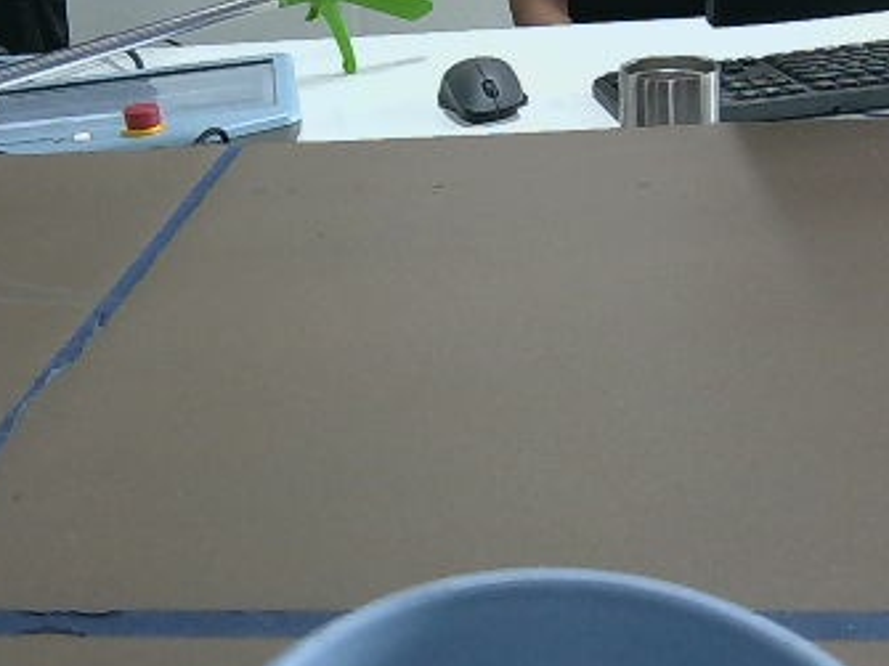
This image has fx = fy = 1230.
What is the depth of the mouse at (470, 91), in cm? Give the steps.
True size: about 7.2 cm
Endpoints: (438, 98), (519, 82)
Apparent size = sqrt((519 - 438)^2 + (98 - 82)^2) = 83 px
Depth = focal length * true size / apparent size = 1230 * 7.2 / 83 = 106.7 cm
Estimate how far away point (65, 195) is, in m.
0.640
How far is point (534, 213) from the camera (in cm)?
56.5
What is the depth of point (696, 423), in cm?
39.1
